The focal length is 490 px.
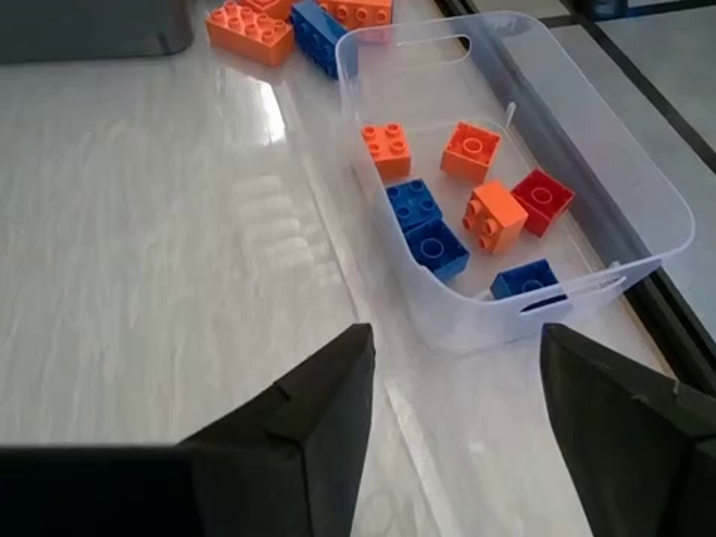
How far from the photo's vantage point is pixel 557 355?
0.091 m

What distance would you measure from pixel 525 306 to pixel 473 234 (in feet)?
0.329

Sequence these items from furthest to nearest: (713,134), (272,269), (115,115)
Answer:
(713,134), (115,115), (272,269)

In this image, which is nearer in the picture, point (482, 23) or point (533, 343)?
point (533, 343)

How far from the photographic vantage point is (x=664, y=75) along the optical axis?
5.941 ft

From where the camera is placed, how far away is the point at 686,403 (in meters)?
0.064

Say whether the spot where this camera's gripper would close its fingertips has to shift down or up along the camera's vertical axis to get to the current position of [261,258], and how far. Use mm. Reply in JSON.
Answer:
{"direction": "up", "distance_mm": 25}

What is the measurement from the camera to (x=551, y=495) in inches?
9.10

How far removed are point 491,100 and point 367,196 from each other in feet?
0.473

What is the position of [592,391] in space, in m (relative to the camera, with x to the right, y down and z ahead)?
(0.039, 0.020, 0.077)

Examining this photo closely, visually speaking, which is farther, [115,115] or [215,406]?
[115,115]

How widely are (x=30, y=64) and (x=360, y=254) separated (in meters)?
0.306

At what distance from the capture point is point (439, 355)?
0.888 ft

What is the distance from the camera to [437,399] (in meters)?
0.258

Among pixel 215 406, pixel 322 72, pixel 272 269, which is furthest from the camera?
pixel 322 72

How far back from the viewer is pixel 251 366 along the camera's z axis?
268 millimetres

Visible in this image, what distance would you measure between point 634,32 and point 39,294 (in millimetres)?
2393

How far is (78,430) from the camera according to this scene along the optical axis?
25.0cm

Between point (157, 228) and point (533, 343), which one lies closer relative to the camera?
point (533, 343)

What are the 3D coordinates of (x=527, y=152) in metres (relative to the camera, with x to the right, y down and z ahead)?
(0.126, -0.086, 0.352)

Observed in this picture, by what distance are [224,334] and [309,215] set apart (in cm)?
9.4

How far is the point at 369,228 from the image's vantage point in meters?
0.317

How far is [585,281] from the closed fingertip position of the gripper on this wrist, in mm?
135

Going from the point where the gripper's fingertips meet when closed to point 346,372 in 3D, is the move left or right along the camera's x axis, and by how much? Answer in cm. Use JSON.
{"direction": "left", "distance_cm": 2.2}

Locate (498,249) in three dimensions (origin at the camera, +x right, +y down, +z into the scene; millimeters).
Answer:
(90, -12, 302)

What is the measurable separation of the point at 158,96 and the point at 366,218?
0.629ft

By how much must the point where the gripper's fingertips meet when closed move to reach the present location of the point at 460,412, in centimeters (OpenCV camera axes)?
(3.4, 5.8, 14.6)
